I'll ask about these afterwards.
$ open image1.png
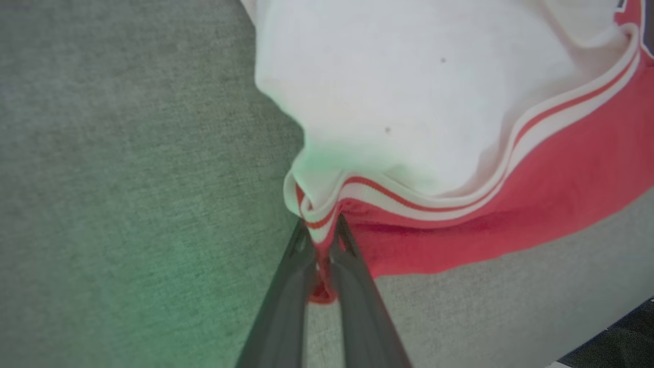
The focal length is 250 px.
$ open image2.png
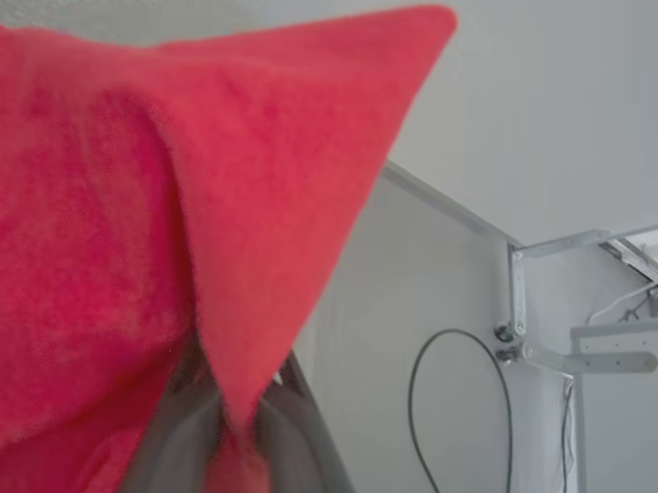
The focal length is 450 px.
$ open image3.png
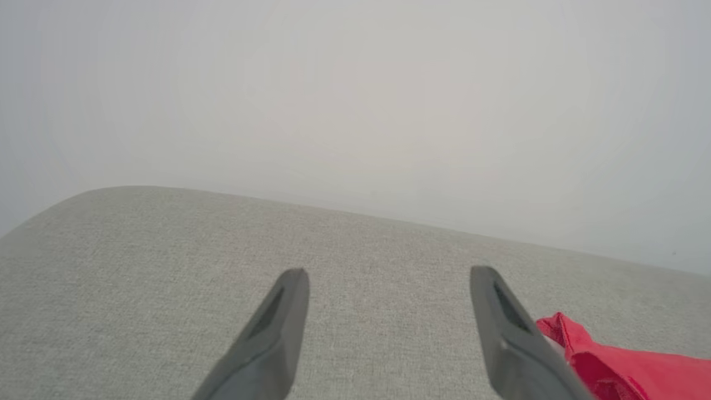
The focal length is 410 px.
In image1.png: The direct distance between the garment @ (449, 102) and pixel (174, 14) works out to 10.5 cm.
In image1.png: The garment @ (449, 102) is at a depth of 9.9 cm.
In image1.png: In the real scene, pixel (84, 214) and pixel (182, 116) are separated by 4.9 cm, point to point.
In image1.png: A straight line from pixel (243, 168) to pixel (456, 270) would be 11.3 cm long.
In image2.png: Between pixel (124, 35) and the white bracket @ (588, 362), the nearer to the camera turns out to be pixel (124, 35).
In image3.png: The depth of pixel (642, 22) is 52.0 cm.
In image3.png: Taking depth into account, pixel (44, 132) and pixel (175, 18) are 27.2 cm apart.
